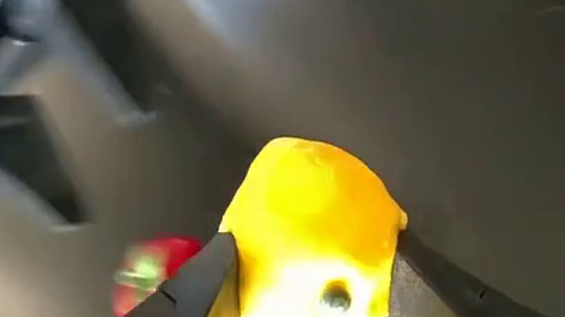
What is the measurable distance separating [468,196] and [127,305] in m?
0.209

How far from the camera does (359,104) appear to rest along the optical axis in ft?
1.025

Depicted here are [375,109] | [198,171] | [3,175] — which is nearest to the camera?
[3,175]

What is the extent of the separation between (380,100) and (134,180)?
224 mm

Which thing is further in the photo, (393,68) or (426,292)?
(393,68)

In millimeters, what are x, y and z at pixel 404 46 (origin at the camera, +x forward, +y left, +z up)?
(314, -83, 76)

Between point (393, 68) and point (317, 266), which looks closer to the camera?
point (317, 266)

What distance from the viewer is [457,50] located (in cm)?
29.3

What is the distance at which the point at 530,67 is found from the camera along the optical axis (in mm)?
266

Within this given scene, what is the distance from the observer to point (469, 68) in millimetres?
284

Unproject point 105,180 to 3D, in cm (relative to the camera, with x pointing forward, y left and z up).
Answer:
(41.6, 16.6, -2.0)

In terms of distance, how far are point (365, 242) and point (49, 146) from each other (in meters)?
0.135

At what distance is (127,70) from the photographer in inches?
5.21

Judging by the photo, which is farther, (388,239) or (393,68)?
(393,68)

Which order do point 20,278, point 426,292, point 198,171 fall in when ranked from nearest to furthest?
point 426,292
point 198,171
point 20,278

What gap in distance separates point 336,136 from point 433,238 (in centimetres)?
9.6

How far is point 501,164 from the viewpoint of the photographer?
0.252m

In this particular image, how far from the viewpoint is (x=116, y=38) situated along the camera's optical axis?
0.445 feet

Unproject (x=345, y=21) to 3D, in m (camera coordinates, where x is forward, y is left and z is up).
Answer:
(0.349, -0.048, 0.104)

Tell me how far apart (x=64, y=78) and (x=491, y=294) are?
54.5 centimetres

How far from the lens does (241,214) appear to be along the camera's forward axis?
9.8cm

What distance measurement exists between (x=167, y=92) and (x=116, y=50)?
29.5 centimetres

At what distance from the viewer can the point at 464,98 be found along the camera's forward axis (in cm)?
27.8
